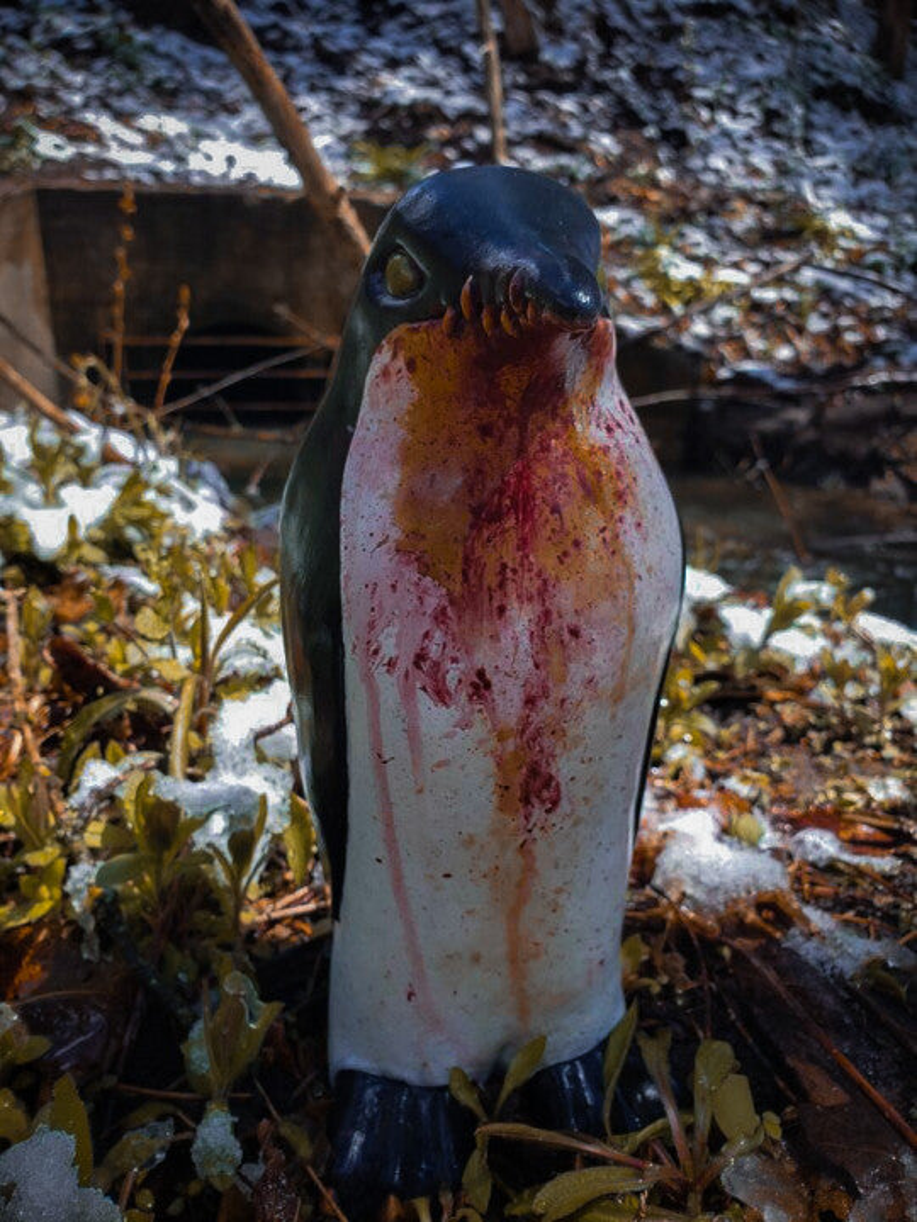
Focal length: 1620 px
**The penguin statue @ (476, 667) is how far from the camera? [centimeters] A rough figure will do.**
70 centimeters or so.

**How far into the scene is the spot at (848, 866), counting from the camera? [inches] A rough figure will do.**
Depth: 40 inches.

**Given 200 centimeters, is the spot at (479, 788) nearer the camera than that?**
Yep

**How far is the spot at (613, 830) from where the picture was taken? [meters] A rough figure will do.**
0.76 meters or so.

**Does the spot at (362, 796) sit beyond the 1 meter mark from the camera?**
Nope

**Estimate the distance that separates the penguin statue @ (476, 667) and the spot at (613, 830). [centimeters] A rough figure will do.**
About 12 centimeters, straight-line.

